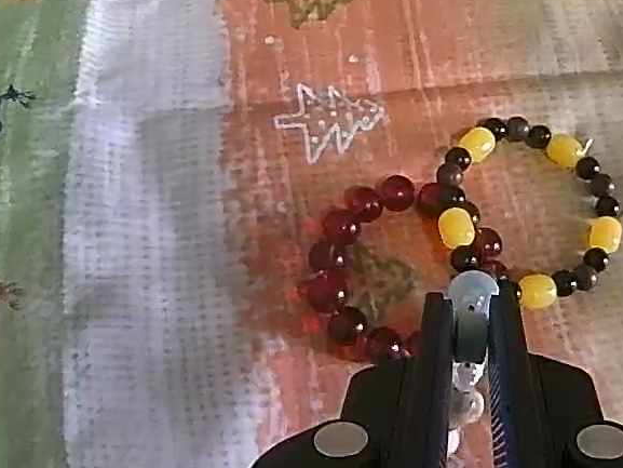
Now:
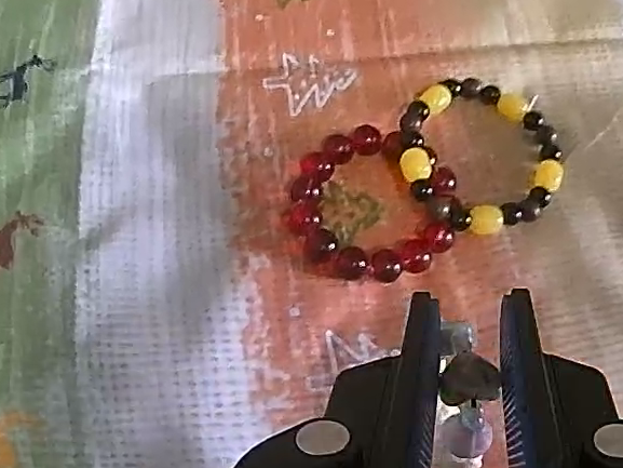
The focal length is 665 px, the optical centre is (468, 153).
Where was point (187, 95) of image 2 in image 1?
[185, 136]
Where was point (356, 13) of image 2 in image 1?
[383, 35]
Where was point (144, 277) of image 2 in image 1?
[140, 362]
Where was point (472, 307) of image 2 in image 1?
hidden
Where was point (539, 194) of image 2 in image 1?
[595, 256]
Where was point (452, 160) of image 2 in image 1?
[497, 217]
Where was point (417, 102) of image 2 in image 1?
[456, 148]
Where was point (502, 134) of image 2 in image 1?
[553, 184]
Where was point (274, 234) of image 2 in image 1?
[291, 309]
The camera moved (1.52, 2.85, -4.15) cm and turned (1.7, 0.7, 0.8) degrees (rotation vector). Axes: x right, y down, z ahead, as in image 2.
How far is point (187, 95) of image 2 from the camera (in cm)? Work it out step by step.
Match in image 1: (185, 136)
Lens distortion: too large to triangulate
Depth ≈ 28.1 cm
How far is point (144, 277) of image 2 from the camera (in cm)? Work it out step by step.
Match in image 1: (140, 362)
Lens distortion: too large to triangulate
Depth ≈ 23.2 cm
